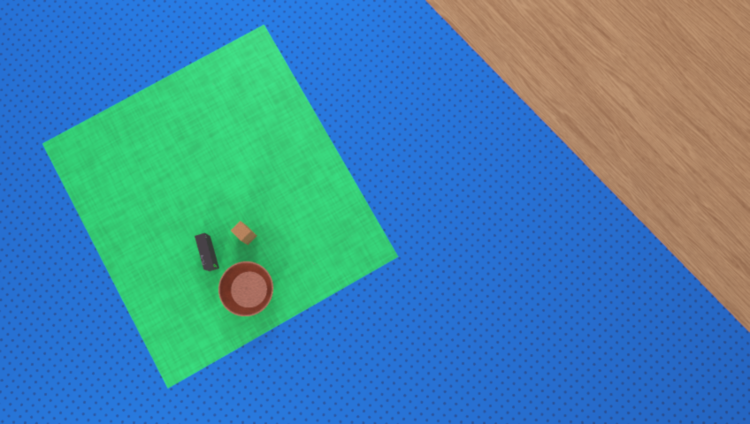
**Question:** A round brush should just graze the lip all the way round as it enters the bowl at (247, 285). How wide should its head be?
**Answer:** Approximately 8 cm

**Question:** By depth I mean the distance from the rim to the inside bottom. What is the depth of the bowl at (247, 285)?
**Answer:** Approximately 3 cm

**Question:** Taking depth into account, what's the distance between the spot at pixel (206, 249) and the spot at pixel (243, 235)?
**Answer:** Approximately 6 cm

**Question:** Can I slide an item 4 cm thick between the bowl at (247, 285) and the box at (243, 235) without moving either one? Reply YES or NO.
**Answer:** NO

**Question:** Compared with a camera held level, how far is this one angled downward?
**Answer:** Approximately 81 degrees

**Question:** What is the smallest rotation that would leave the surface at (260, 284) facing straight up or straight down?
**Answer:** Approximately 1 degree

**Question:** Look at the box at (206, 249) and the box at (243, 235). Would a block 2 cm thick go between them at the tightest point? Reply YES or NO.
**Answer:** YES

